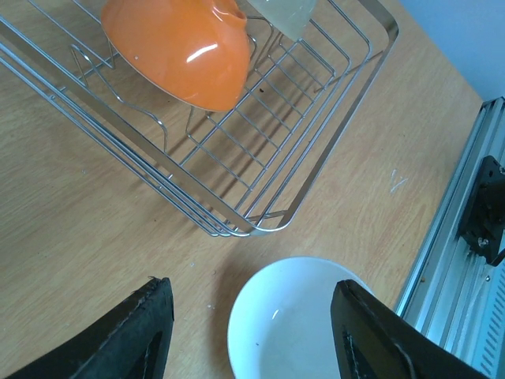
Input: I need to point straight at the orange bowl at pixel (188,45). How much left/right, how much up/down?
Output: left by 1.7 in, up by 2.7 in
Input: How far laterally do the gripper fingers have to travel to be aligned with the white bowl at pixel (279,327)?
Output: right by 1.0 in
Input: Are my fingertips within 12 in of the dish rack at pixel (239,169)? True or false?
Output: true
Input: My hand camera: how far up or down to the white bowl at pixel (279,327) from my aim?
Output: down by 6.6 in
Input: distance from camera to the orange bowl at pixel (188,45)?
Output: about 7.7 in
